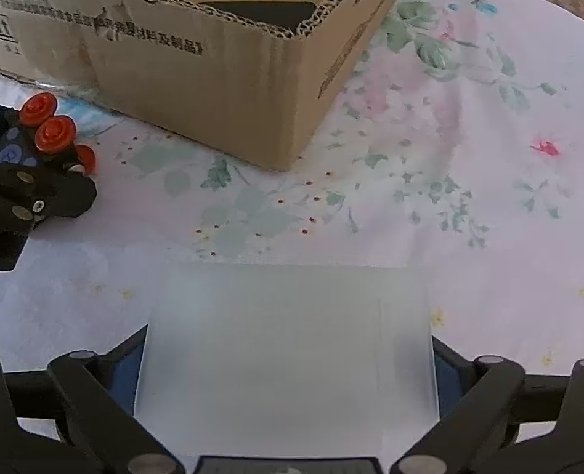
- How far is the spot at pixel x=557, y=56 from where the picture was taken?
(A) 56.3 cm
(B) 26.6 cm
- (B) 26.6 cm
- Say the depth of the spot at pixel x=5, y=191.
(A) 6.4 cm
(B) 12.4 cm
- (B) 12.4 cm
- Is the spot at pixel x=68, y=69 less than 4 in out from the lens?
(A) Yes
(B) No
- (B) No
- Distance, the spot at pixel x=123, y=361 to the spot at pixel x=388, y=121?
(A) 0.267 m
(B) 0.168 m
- (B) 0.168 m
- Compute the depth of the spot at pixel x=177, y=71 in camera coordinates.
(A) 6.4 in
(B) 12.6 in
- (A) 6.4 in
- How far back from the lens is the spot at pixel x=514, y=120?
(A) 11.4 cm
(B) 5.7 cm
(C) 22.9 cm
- (C) 22.9 cm
